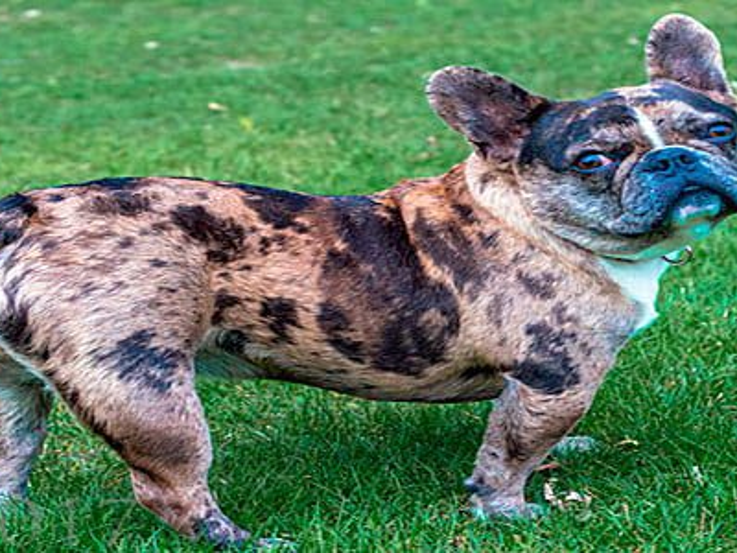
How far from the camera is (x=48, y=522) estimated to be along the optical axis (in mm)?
3959

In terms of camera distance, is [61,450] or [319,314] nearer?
[319,314]

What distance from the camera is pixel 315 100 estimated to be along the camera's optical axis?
11019mm

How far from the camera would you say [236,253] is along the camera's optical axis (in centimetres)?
375

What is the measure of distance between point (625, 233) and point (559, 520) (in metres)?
0.83

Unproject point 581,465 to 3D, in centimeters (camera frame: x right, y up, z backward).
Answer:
(67, -59, -441)

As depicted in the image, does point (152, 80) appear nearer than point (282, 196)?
No

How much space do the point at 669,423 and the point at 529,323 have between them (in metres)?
1.00

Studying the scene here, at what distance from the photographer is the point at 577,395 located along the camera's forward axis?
3.83 meters

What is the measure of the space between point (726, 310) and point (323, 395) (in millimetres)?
1734

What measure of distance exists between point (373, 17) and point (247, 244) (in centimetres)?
1251

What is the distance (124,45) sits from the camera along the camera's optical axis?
14580 mm

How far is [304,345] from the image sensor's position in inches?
151

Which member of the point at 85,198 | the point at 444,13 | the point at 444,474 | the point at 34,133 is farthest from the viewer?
the point at 444,13

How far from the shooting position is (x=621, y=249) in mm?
3845

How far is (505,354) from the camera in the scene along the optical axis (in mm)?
3845

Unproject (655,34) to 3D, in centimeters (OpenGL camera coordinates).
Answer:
(88, 74, -428)

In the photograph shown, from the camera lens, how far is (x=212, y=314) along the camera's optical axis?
373 centimetres

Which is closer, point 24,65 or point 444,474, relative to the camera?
point 444,474

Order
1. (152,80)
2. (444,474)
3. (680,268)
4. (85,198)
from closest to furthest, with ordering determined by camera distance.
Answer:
(85,198) → (444,474) → (680,268) → (152,80)

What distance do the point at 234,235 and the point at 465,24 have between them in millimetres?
11553

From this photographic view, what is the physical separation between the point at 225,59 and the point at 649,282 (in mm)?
10113

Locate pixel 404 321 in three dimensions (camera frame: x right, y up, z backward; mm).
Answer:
(99, -124, -3855)
